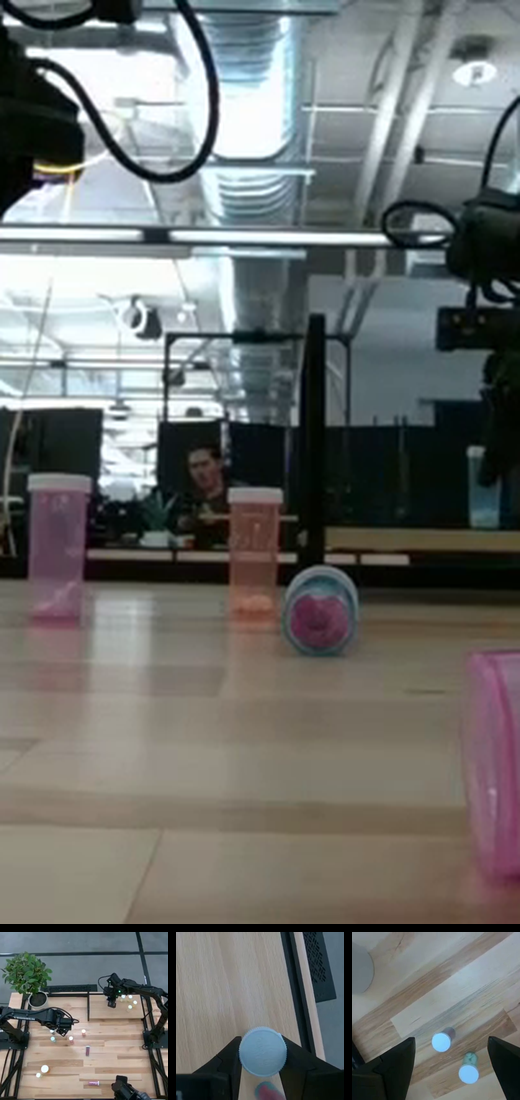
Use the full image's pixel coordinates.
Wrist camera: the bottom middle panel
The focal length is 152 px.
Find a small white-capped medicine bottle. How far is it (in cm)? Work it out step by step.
Pixel: (263, 1051)
Edges: (262, 1027), (262, 1076)
Span in the image = 1076 - 1027 = 49 px
True span: about 2.7 cm
Depth = focal length * true span / span in the image = 152 * 2.7 / 49 = 8.4 cm
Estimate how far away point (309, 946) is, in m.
0.514
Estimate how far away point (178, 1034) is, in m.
0.139
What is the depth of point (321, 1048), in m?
0.204
